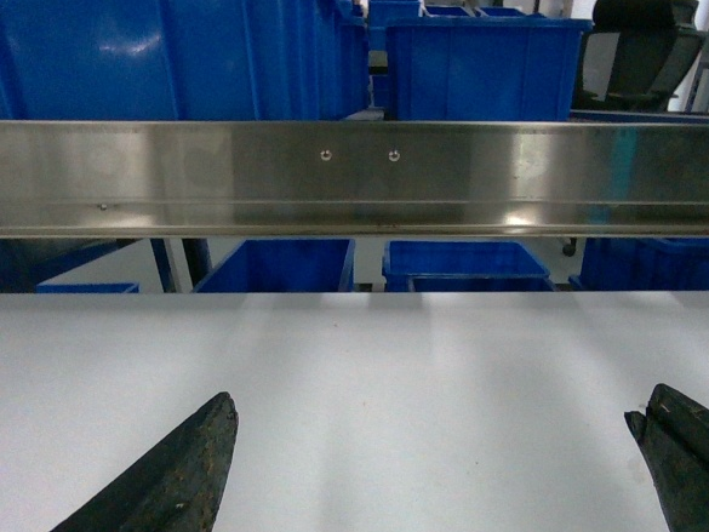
left or right from the fingertips to the horizontal steel rail at (x=388, y=173): left
the horizontal steel rail at (x=388, y=173) ahead of fingertips along the approach axis: 342 millimeters
